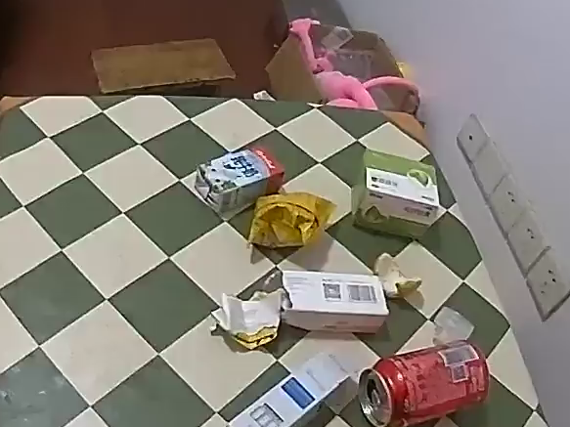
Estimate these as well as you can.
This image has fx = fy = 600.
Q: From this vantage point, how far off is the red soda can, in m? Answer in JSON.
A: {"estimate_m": 0.503}
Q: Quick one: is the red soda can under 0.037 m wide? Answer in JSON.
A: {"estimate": false}
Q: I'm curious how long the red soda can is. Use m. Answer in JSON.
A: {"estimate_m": 0.118}
